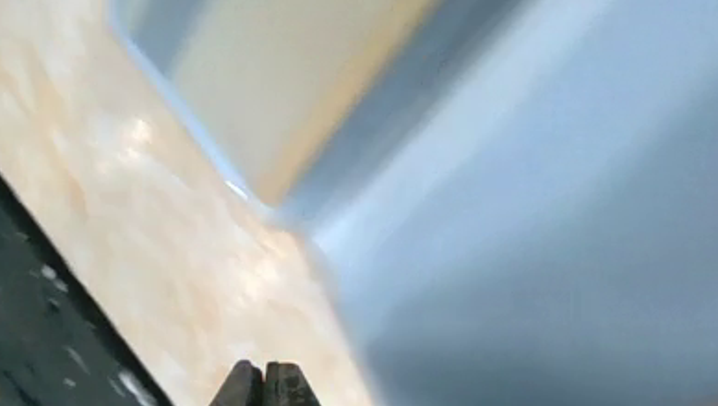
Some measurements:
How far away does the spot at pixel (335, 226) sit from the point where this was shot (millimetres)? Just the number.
158
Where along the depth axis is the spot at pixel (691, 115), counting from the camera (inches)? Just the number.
4.3
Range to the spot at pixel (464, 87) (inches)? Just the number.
5.1
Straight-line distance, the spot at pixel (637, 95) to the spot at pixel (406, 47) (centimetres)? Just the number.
3.5
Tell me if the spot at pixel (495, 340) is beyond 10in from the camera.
no
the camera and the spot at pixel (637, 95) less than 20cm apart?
yes
